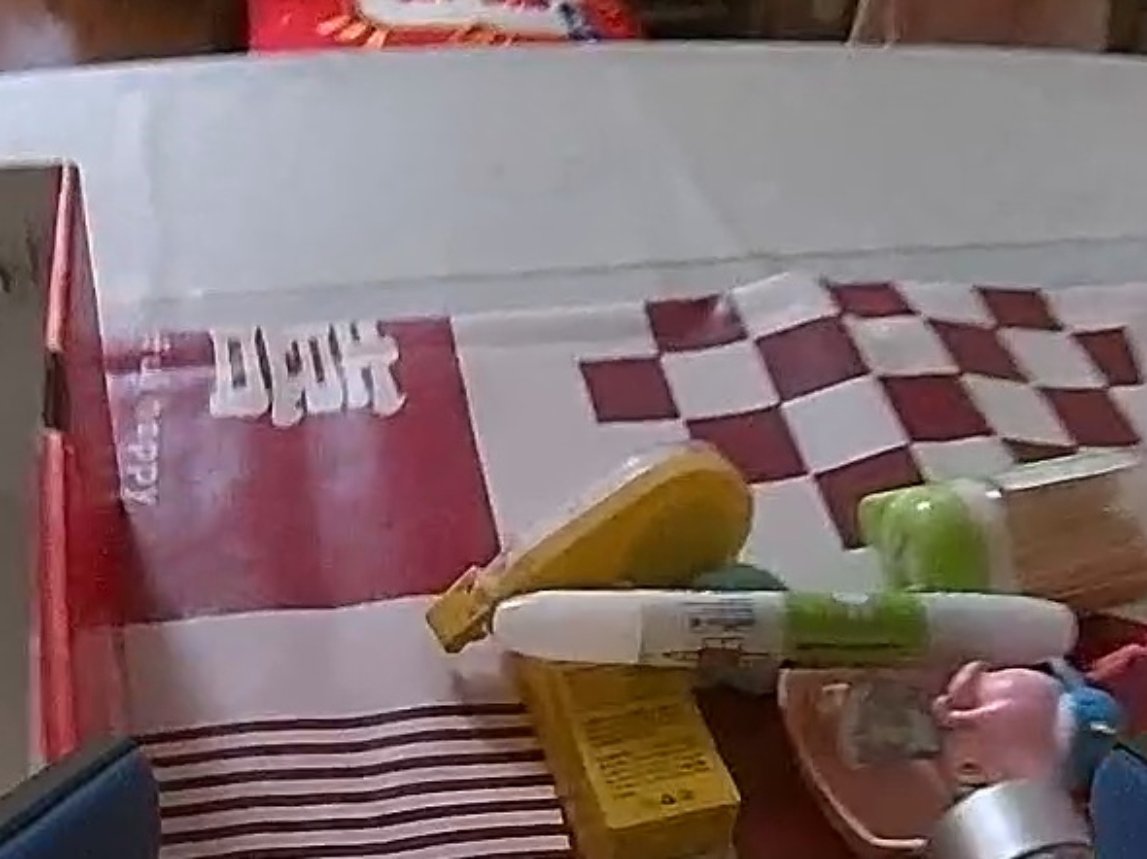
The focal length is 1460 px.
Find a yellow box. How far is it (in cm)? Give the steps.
Location: (648, 793)
Endpoints: (556, 779), (704, 724)
Apparent size = √((704 - 556)² + (779 - 724)²) = 158 px
Physical size ≈ 3.6 cm
Distance from the camera = focal length × physical size / apparent size = 1460 × 3.6 / 158 = 33.3 cm
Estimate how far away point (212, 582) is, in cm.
38.5
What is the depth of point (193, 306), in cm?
48.4
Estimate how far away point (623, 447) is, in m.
0.451
